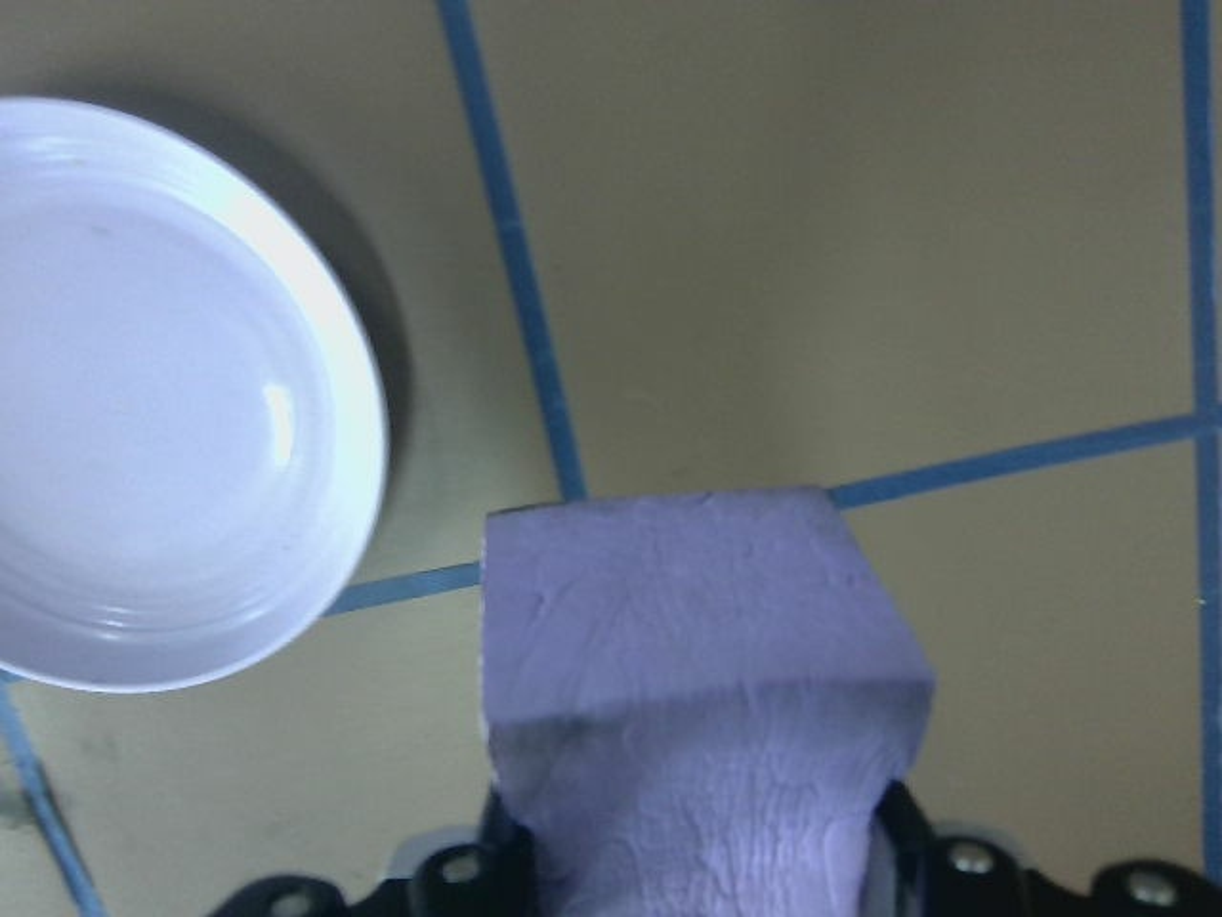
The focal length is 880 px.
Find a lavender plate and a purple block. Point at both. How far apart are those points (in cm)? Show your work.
Lavender plate: at (165, 390), depth: about 31.3 cm
Purple block: at (695, 700), depth: about 12.6 cm
Difference in the image plane: about 18.2 cm
Depth difference = 31.3 - 12.6 = 18.7 cm
Straight-line distance = sqrt(difference in the image plane^2 + depth difference^2) = sqrt(18.2^2 + 18.7^2) = 26.1 cm
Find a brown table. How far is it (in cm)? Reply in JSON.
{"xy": [858, 230], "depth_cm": 30.8}
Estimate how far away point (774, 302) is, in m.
0.31
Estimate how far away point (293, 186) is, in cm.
29.6
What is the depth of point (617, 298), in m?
0.31
